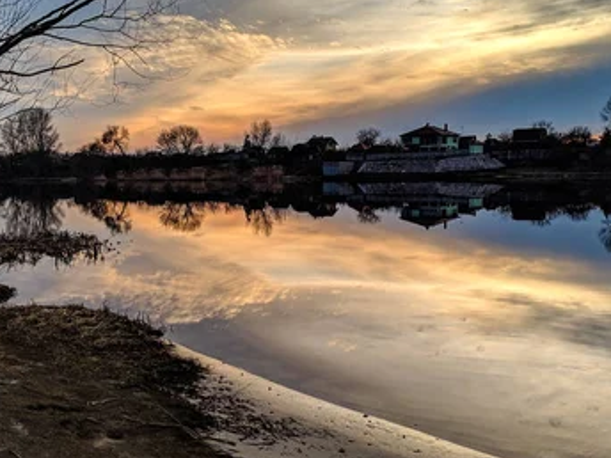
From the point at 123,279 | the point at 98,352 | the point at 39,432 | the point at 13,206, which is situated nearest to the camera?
the point at 39,432

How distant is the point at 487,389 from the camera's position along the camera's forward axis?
9551 millimetres

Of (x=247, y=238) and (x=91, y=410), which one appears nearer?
(x=91, y=410)

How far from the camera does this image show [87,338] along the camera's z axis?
10319 mm

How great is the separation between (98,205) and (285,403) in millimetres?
55238

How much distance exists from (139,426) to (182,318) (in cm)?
750

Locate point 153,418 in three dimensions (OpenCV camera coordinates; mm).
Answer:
(-1673, 2080, 6811)

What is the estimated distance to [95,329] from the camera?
10954mm

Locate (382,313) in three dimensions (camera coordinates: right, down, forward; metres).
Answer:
(1.75, 1.95, 14.77)

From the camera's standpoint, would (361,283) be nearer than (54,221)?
Yes

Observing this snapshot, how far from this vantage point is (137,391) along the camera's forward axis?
7.72m

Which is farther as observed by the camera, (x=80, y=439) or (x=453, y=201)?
(x=453, y=201)

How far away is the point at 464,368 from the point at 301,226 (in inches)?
1127

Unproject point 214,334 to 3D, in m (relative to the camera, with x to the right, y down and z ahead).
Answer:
(-1.84, 2.12, 12.48)

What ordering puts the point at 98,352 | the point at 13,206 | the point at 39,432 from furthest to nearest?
the point at 13,206
the point at 98,352
the point at 39,432

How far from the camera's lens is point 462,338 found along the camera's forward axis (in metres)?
12.5

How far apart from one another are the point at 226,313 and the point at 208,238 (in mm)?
18193

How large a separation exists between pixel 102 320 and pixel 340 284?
8.41 meters

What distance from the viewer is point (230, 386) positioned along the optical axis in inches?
347

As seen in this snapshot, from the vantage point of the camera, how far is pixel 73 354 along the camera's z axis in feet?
30.2

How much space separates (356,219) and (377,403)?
35258mm

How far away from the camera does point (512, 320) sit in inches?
565

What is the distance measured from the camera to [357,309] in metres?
15.1
